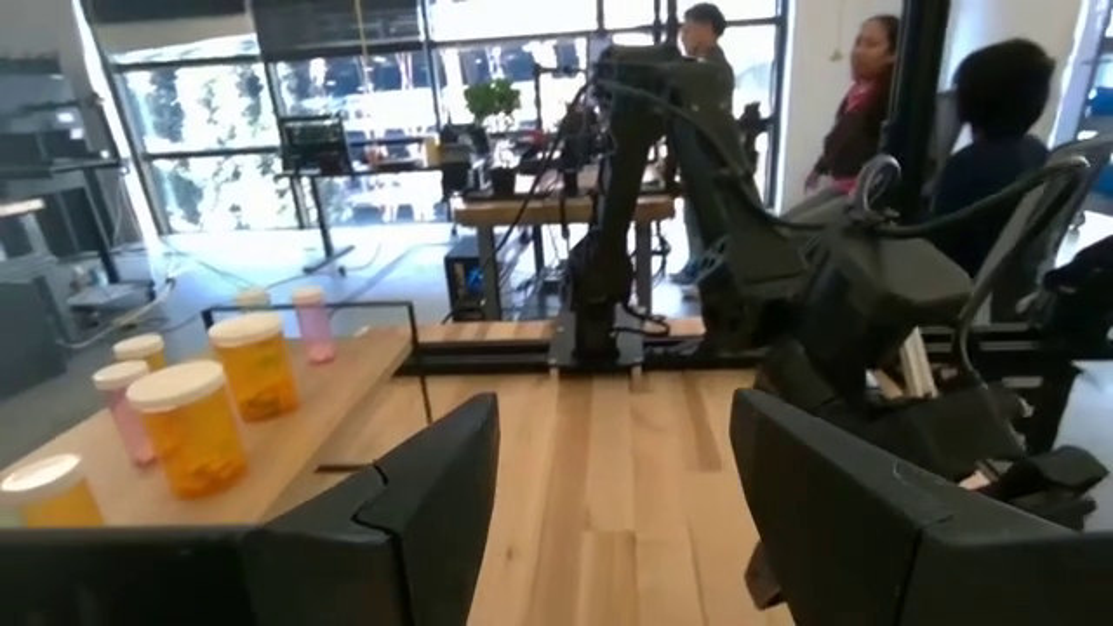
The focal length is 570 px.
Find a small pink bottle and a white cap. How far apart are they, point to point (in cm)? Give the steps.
Small pink bottle: at (315, 322), depth ≈ 46.8 cm
White cap: at (113, 376), depth ≈ 32.9 cm
Difference in the image plane ≈ 6.6 cm
Depth difference = 46.8 - 32.9 = 13.9 cm
Straight-line distance = √(difference in the image plane² + depth difference²) = √(6.6² + 13.9²) = 15.4 cm
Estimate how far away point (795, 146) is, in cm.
440.1
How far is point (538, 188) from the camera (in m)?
2.158
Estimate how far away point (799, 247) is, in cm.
39.4
